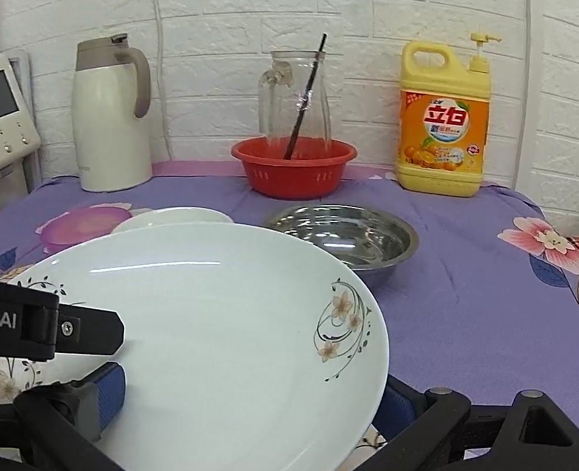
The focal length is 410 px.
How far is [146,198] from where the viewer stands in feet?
1.99

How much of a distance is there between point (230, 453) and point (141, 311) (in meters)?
0.08

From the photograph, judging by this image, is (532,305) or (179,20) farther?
(179,20)

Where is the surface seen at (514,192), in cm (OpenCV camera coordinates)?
(39.1, -7.9, 64.7)

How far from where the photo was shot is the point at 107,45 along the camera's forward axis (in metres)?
0.57

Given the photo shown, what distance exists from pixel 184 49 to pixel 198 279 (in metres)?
0.62

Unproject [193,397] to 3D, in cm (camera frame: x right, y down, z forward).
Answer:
(-3.4, 5.9, 14.1)

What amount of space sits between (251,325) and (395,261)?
0.20 metres

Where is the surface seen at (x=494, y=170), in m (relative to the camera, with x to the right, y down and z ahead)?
(0.396, -0.129, 0.728)

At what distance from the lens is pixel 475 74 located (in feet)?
1.85

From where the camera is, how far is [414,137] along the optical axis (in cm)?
61.6

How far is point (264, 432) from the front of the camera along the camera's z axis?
0.13m

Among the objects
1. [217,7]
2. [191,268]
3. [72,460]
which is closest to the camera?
[72,460]

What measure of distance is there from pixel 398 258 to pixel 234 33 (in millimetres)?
524

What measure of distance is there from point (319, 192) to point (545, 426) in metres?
0.53

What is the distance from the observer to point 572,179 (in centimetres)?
71.3

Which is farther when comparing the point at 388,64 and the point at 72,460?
the point at 388,64

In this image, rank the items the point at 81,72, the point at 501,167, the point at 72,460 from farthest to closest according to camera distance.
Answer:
the point at 501,167, the point at 81,72, the point at 72,460

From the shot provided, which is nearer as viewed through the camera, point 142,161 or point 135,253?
point 135,253

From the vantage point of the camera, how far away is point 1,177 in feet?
2.11

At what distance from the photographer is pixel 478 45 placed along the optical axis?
0.56m

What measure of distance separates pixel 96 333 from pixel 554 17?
2.823ft

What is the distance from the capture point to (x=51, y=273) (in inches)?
6.77
